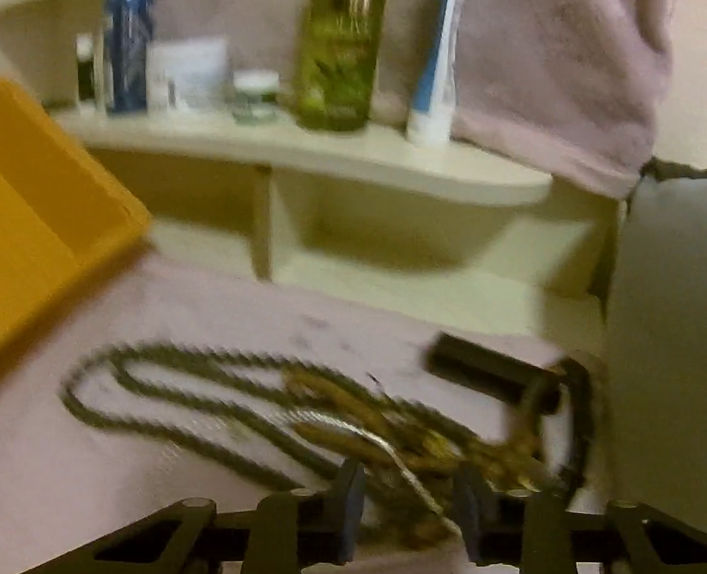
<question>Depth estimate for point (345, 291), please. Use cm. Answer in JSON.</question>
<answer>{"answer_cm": 33.9}</answer>
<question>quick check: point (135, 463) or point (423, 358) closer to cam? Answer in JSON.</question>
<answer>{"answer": "point (135, 463)"}</answer>
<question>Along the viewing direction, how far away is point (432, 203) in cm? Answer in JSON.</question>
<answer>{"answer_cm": 37.0}</answer>
